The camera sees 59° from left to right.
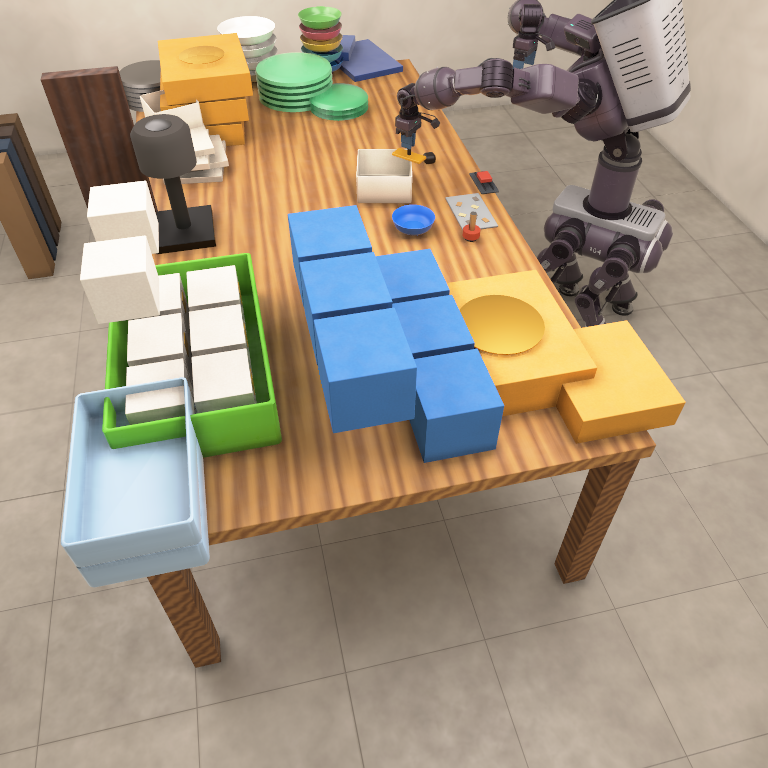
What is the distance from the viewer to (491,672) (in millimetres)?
2096

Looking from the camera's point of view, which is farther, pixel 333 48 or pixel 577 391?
pixel 333 48

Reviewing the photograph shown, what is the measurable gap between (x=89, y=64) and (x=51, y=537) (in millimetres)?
2898

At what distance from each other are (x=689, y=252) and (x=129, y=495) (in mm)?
3128

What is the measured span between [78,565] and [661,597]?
1.807 meters

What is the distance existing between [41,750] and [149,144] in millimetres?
1792

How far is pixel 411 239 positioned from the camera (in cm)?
235.0

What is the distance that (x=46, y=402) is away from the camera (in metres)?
2.851

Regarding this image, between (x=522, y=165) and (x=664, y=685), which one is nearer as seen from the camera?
(x=664, y=685)

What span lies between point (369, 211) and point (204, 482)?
1.250 m

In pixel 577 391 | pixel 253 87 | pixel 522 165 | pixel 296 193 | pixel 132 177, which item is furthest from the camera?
pixel 522 165

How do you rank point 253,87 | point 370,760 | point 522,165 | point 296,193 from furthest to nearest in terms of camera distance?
point 522,165, point 253,87, point 296,193, point 370,760

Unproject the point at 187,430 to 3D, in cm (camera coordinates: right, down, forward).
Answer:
(-44.5, 10.5, 154.0)

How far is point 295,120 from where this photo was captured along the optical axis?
2.950 m

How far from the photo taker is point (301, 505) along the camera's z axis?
63.61 inches

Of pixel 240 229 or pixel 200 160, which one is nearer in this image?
pixel 240 229

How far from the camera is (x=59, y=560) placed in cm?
235.4

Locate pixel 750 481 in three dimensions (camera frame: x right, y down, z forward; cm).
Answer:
(138.9, 37.0, 258.0)

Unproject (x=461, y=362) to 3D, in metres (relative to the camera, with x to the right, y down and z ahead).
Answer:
(0.194, -0.054, 1.703)

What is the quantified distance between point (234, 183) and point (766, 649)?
2434 millimetres

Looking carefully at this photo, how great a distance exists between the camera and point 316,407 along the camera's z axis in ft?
5.991

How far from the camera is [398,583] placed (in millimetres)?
2296

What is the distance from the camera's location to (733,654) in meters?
2.134
